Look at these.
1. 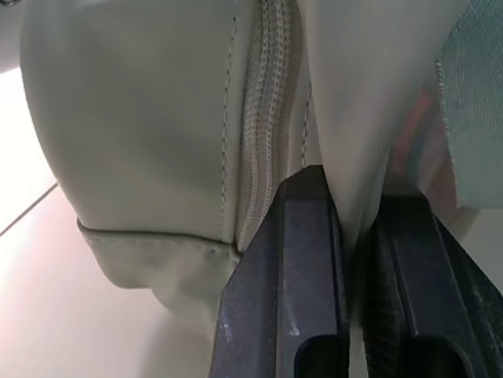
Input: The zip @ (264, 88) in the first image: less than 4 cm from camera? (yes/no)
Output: no
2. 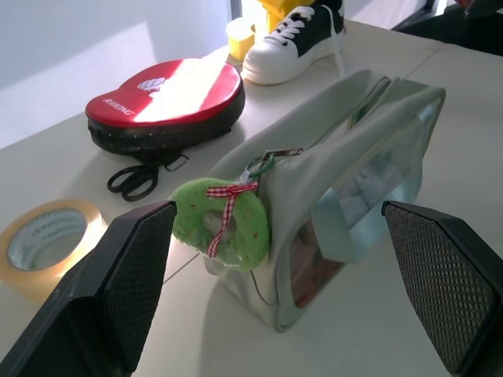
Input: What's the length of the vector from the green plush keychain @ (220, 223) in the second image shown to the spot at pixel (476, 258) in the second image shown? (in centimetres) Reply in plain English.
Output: Straight line: 15.3 cm.
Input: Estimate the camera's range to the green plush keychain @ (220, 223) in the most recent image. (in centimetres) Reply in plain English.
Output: Its depth is about 20.2 cm.
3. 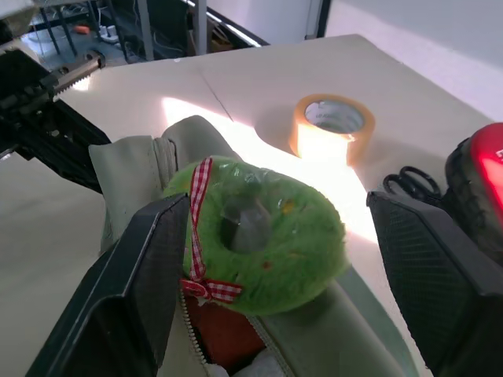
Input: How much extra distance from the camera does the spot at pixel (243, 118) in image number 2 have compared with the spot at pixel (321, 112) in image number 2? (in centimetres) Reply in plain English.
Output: Roughly 26.1 cm.
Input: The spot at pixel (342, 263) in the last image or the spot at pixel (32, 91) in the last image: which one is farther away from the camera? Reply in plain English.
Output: It would be the spot at pixel (32, 91) in the last image.
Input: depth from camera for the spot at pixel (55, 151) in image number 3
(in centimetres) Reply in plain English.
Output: That's 19.0 cm.
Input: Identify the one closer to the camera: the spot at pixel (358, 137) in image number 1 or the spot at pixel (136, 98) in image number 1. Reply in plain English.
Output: Pretty sure it's the spot at pixel (358, 137) in image number 1.
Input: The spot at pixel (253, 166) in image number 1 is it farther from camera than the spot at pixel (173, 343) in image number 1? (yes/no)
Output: no
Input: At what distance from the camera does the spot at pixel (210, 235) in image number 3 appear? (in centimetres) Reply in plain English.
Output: It's roughly 12.9 cm from the lens.
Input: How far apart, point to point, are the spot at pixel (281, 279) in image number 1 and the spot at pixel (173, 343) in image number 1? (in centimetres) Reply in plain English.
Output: Around 15.9 cm, point to point.
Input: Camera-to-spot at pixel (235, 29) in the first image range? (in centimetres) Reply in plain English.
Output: Somewhere near 10.0 cm.
